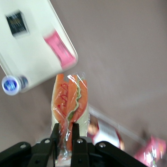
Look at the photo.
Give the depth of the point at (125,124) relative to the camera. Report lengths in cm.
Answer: approx. 52.2 cm
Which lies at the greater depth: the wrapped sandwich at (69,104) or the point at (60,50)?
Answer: the point at (60,50)
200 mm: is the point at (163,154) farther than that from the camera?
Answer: yep
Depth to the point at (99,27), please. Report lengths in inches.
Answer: approx. 18.6 in
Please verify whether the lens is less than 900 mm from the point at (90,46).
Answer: yep
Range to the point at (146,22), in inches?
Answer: approx. 18.7 in
